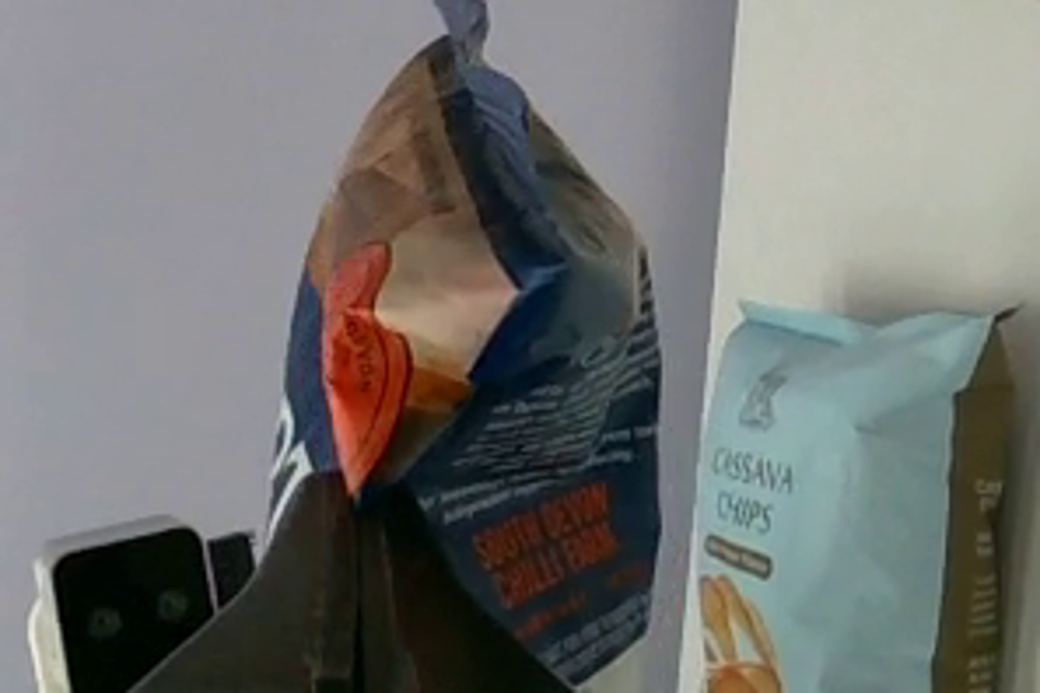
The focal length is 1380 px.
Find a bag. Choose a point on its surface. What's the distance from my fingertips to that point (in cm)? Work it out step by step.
Where the fingertips would meet: at (358, 508), depth ≈ 14.9 cm
Bag: at (845, 628), depth ≈ 47.9 cm
Forward = object depth - fingertip depth = 47.9 - 14.9 = 33.0 cm
Right of the fingertips ≈ 16.7 cm
Down from the fingertips ≈ 8.5 cm
Total distance = √(forward² + right² + down²) = √(33.0² + 16.7² + 8.5²) = 37.9 cm
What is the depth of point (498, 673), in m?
0.091
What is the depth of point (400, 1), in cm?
81.6
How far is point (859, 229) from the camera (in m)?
0.635
